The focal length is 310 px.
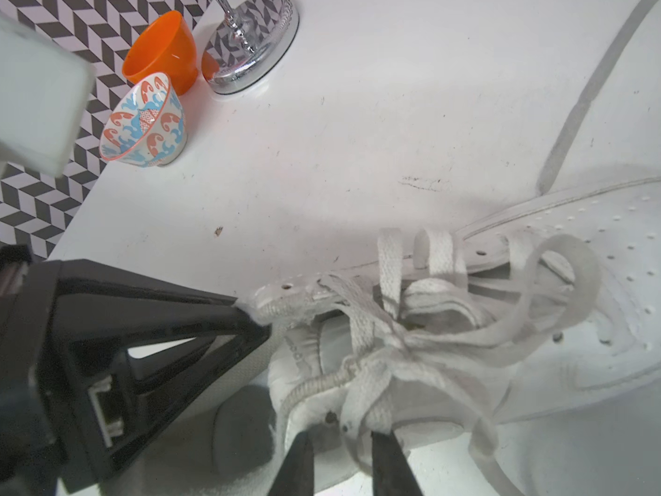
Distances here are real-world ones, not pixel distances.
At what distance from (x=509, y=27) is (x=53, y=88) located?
0.307 meters

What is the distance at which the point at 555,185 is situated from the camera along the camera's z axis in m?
0.197

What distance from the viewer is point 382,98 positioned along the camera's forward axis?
286mm

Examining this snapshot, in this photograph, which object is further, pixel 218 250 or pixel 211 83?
pixel 211 83

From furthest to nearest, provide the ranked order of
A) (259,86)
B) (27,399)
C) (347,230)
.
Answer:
(259,86) → (347,230) → (27,399)

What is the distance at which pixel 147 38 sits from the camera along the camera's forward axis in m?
0.463

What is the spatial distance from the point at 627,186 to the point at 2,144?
0.255 m

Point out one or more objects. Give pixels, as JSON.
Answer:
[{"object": "grey insole", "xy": [239, 434]}]

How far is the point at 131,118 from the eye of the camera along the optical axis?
404mm

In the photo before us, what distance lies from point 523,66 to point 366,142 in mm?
120

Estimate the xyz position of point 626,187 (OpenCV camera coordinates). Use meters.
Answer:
(0.155, -0.030, 0.173)

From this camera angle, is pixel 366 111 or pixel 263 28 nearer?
pixel 366 111

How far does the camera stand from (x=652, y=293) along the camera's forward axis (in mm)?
137

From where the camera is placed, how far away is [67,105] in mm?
80

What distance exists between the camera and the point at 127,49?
523 millimetres

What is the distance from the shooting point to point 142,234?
1.158 ft

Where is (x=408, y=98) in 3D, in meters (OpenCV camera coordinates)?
(0.066, -0.116, 0.274)

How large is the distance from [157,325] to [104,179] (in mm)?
449
